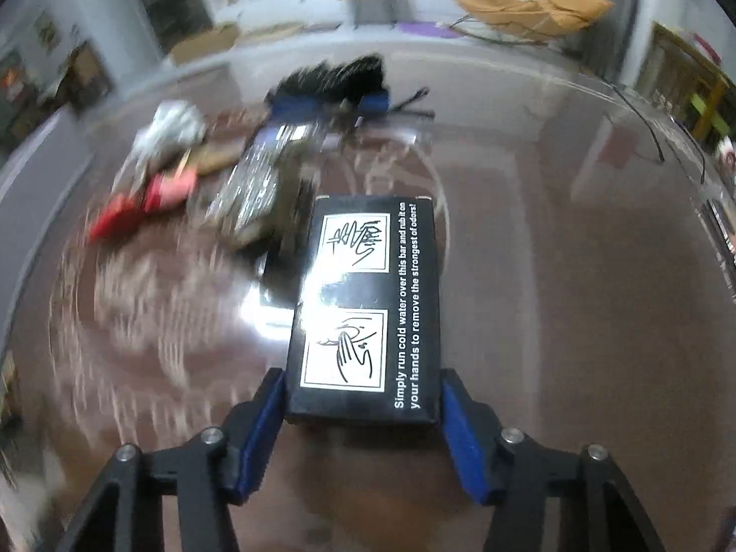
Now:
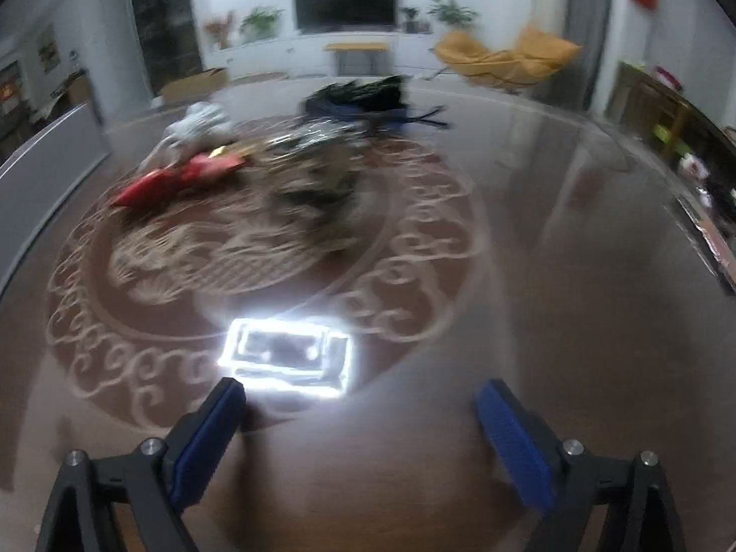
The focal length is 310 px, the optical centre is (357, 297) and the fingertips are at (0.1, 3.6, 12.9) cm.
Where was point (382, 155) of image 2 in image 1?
[353, 156]
